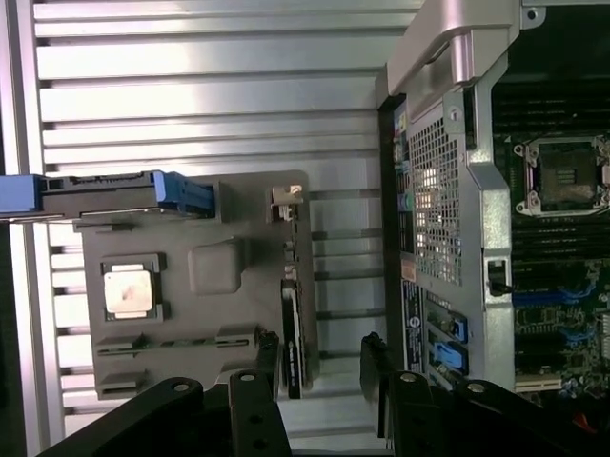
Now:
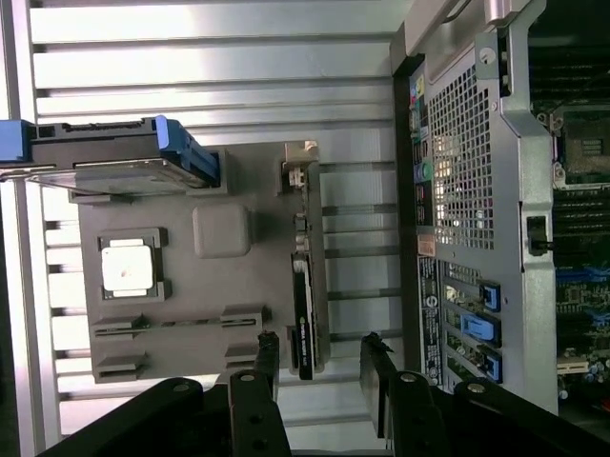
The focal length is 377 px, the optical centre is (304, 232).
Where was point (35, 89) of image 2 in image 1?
[42, 123]
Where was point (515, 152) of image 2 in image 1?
[478, 203]
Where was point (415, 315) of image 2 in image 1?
[399, 334]
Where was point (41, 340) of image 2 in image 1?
[47, 357]
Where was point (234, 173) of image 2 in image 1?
[229, 200]
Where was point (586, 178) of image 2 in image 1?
[561, 205]
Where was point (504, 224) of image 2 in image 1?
[470, 265]
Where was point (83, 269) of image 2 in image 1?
[86, 293]
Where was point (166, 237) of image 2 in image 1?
[165, 262]
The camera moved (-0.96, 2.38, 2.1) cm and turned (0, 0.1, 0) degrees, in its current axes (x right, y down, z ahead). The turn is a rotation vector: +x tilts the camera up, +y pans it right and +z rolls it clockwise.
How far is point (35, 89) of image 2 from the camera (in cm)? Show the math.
Same point in image 1: (42, 123)
Lens distortion: small
Corrected for the turn = (42, 123) rotated by (0, -0.1, 0) degrees = (41, 123)
Disparity in y = 123 − 89 = 34 px
Pixels from centre = 123 − 232 = -109 px
Depth = (focal length × move down − pixels from centre × move ahead) ÷ disparity = (377 × 2.38 − (-109) × 2.1) ÷ 34 = (897.26 − (-228.9)) ÷ 34 = 1126.16 ÷ 34 = 33.1 cm
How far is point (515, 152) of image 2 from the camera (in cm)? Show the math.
Same point in image 1: (478, 203)
Lens distortion: small
Corrected for the turn = (478, 203) rotated by (0, -0.1, 0) degrees = (477, 203)
Disparity in y = 203 − 152 = 51 px
Pixels from centre = 203 − 232 = -29 px
Depth = (focal length × move down − pixels from centre × move ahead) ÷ disparity = (377 × 2.38 − (-29) × 2.1) ÷ 51 = (897.26 − (-60.9)) ÷ 51 = 958.16 ÷ 51 = 18.8 cm
